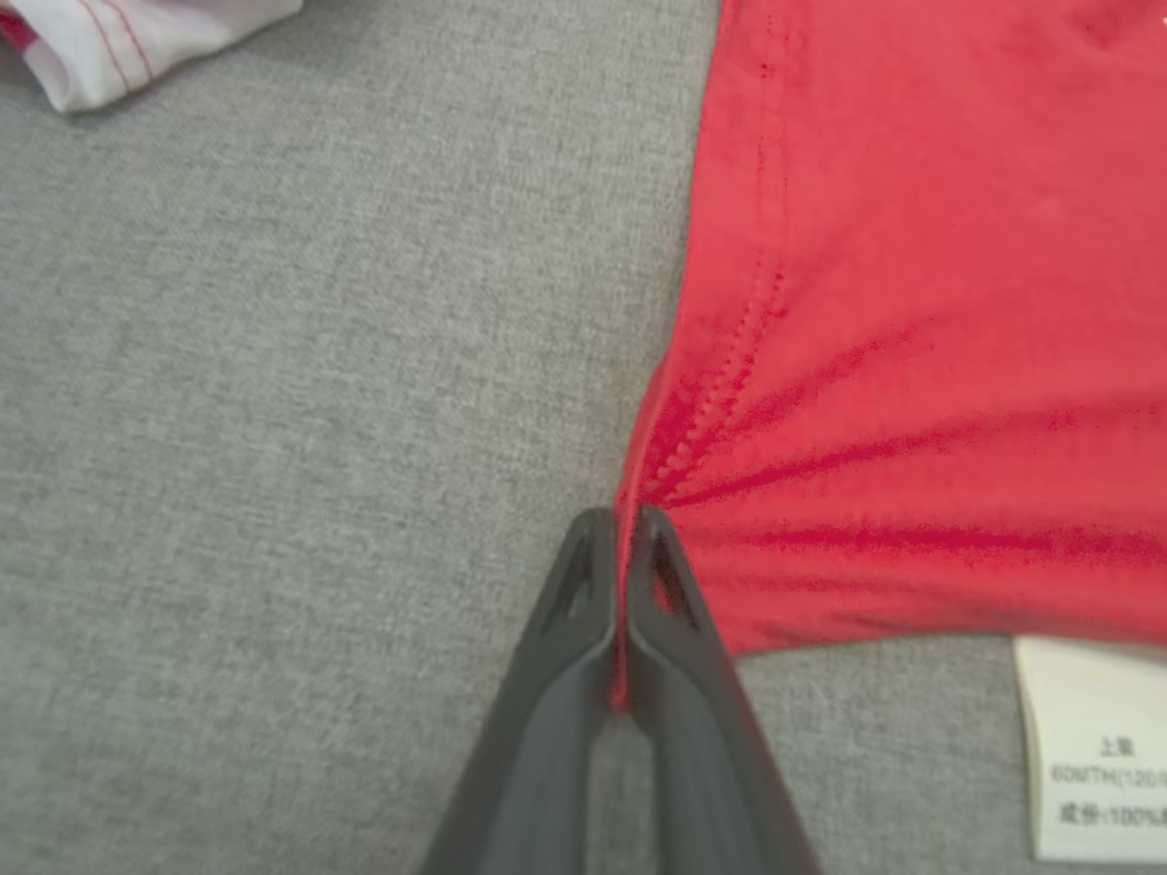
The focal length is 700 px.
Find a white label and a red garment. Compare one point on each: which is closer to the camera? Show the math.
White label: pixel (1115, 759), depth: about 9.7 cm
Red garment: pixel (1083, 386), depth: about 12.2 cm
Comparison: 9.7 < 12.2
Closer: white label
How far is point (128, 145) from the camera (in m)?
0.122
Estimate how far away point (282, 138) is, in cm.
12.7
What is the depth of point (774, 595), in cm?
10.3
